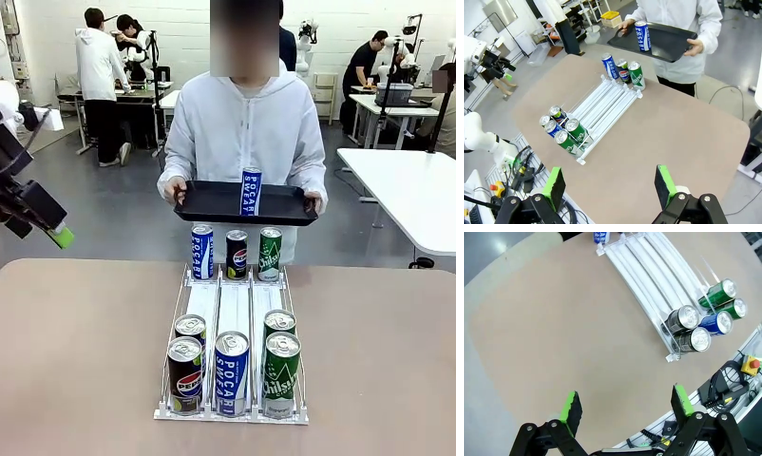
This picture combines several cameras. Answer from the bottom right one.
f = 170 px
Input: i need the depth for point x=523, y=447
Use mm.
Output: 78 mm
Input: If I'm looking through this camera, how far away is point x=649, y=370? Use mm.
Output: 443 mm
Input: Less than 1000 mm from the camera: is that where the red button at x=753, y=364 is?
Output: Yes
